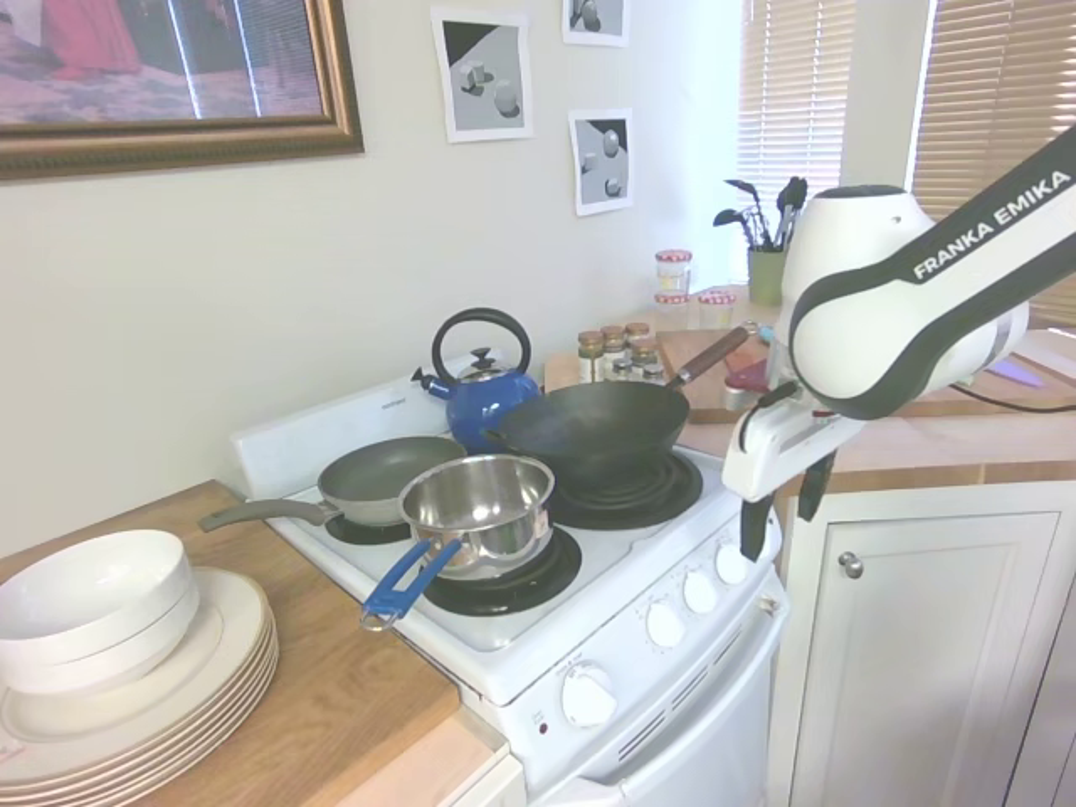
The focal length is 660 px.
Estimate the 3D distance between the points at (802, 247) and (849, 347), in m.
0.142
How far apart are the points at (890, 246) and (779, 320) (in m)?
0.110
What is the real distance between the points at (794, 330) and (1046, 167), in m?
0.163
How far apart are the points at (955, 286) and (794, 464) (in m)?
0.258
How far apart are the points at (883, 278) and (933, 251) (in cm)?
3.1
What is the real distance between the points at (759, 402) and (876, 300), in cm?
15.7
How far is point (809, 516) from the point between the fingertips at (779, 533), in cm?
4.1
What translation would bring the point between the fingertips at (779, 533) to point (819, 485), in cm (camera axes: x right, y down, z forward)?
3.8, -5.2, -1.0
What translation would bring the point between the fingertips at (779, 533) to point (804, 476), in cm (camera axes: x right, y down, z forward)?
2.7, -5.9, 0.2
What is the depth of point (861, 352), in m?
0.414
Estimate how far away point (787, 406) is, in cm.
57.3
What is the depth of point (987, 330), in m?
0.438
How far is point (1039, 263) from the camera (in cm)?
34.0
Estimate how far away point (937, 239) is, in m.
0.375
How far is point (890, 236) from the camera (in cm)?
48.9
